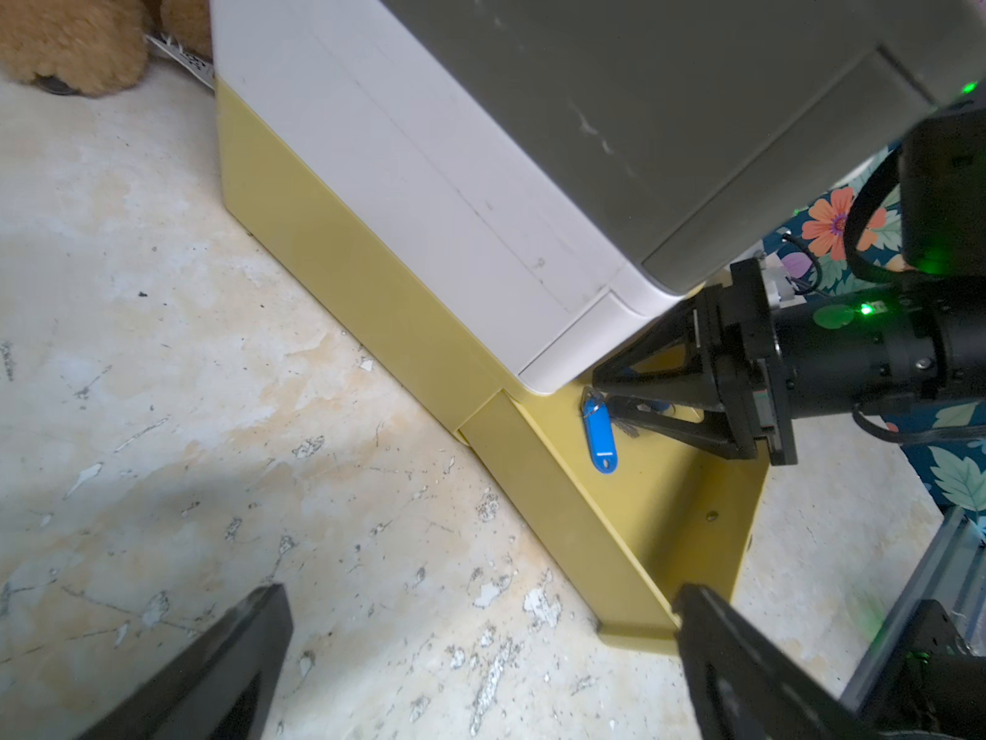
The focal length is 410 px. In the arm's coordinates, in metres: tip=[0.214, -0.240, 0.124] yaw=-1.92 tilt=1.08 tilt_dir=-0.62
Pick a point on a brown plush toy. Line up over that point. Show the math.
Brown plush toy: pixel (66, 44)
Going straight down, the gripper lands at: (373, 623)
Offset right in the picture ≈ -0.185 m
Offset up in the picture ≈ 0.219 m
Picture right, in the arm's axes = (cos(yaw), sin(yaw)) = (cos(-1.92), sin(-1.92)) = (-0.342, -0.940)
Picture up, in the arm's axes = (-sin(yaw), cos(yaw)) = (0.940, -0.342)
Move = offset right × picture right + offset up × picture up = -0.185 × (-0.342, -0.940) + 0.219 × (0.940, -0.342) = (0.269, 0.099) m
Target = tip + move = (0.214, -0.240) + (0.269, 0.099) = (0.483, -0.141) m
Distance to move = √(0.269² + 0.099²) = 0.287 m
Lined up already (within 0.02 m)? 0.287 ≥ 0.02, so no
